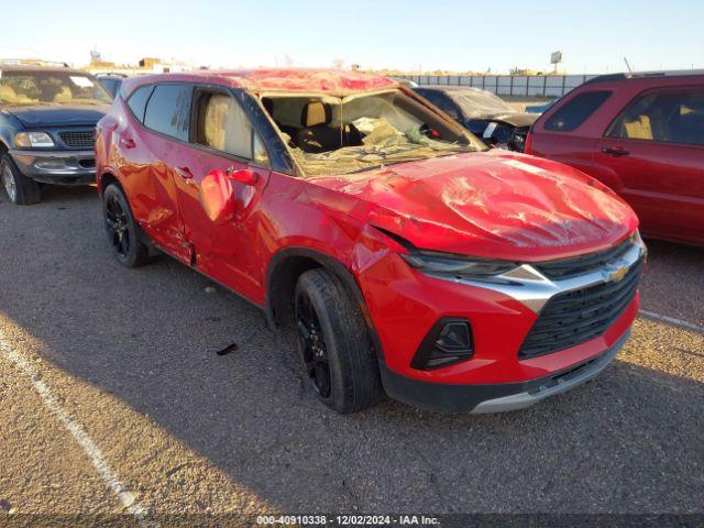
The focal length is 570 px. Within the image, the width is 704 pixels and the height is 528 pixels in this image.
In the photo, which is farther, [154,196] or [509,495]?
[154,196]

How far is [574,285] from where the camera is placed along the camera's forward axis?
2.43 metres

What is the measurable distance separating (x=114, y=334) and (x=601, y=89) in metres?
4.91

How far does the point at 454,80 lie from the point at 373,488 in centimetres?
5058

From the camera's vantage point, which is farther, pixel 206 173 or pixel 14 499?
pixel 206 173

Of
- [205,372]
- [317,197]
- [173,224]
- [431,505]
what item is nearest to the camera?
[431,505]

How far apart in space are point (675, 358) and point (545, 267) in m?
1.69

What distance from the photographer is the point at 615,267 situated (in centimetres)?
263

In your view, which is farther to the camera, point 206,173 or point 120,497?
point 206,173

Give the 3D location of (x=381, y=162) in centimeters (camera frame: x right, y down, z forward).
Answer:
(18, -63, 349)

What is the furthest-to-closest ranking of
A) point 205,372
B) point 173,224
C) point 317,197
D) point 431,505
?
point 173,224 → point 205,372 → point 317,197 → point 431,505

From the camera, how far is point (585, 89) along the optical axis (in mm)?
5688

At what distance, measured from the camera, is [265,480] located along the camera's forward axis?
2.56 meters

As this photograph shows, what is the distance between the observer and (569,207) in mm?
2789

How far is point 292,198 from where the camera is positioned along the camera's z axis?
3002 mm

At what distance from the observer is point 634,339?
12.2 ft

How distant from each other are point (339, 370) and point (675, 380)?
1.98 m

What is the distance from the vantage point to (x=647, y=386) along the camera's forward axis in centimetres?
318

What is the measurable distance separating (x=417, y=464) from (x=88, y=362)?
87.7 inches

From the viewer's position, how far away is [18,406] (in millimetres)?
3170

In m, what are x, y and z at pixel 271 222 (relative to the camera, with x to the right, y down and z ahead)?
(-0.44, -0.23, 3.09)

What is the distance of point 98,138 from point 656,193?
5.12 meters

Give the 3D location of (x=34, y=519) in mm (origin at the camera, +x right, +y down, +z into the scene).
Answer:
(-1330, 1071, 2371)
